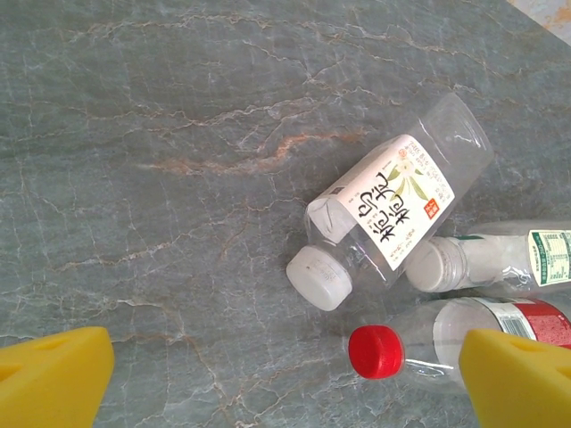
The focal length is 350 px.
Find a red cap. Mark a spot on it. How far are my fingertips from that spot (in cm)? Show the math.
Where the fingertips would meet: at (285, 344), depth: about 9.4 cm
Red cap: at (375, 352), depth: about 20.7 cm
Ahead = object depth - fingertip depth = 20.7 - 9.4 = 11.3 cm
Right of the fingertips: about 5.5 cm
Down from the fingertips: about 4.7 cm
Distance = sqrt(ahead^2 + right^2 + down^2) = sqrt(11.3^2 + 5.5^2 + 4.7^2) = 13.4 cm
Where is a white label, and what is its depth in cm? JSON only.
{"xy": [393, 205], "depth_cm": 22.4}
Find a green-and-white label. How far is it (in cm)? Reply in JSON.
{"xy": [552, 257], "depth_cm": 26.9}
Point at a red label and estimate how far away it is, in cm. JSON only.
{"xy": [508, 324], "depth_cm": 24.7}
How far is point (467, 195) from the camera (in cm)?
33.4
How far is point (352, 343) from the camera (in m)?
0.225
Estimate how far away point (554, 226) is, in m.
0.285
